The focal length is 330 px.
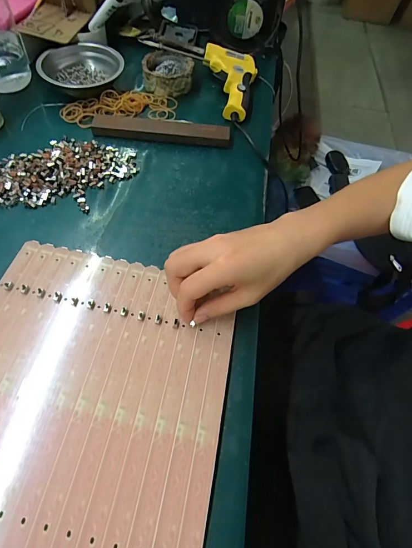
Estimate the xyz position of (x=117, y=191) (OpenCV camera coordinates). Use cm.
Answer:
(-11.5, -10.7, 40.7)

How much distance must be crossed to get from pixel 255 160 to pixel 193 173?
0.295ft

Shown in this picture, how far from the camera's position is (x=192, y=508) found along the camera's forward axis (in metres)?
0.253

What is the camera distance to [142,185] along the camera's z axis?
0.418 metres

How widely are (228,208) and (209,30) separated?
0.446 m

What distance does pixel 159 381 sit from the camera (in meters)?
0.292

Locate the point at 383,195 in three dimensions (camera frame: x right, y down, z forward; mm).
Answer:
(179, -82, 342)

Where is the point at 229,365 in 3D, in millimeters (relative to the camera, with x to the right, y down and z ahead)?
(21, 83, 311)

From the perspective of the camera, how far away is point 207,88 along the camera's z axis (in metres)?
0.554

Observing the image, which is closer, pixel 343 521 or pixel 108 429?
pixel 108 429

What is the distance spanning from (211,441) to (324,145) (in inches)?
39.34

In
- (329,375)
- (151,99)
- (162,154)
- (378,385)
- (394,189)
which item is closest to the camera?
(378,385)

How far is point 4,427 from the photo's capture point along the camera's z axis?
0.860ft

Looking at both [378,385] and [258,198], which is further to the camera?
[258,198]

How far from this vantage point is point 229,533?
25.6 centimetres

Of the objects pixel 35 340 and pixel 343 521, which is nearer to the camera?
pixel 35 340

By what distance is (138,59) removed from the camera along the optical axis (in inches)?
22.31

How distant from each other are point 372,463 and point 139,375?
0.192 meters

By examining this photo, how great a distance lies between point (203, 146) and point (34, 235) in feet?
0.850

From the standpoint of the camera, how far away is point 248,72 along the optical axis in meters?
0.532

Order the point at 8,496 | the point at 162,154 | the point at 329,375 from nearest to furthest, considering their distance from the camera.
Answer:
the point at 8,496 → the point at 329,375 → the point at 162,154

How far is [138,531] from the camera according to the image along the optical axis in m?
0.244

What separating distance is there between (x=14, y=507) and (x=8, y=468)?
0.026m
